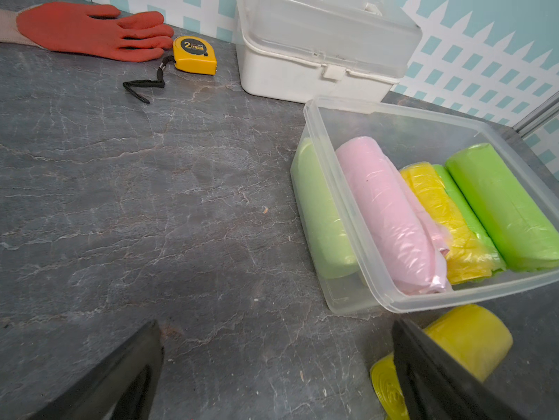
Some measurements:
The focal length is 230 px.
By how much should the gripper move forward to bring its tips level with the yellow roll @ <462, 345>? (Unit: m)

Still 0.062 m.

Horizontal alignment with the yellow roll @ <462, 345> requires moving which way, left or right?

Right!

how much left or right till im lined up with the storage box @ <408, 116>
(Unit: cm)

Close to 16.6 cm right.

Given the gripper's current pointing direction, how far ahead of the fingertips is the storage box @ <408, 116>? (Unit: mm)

It's 243 mm.

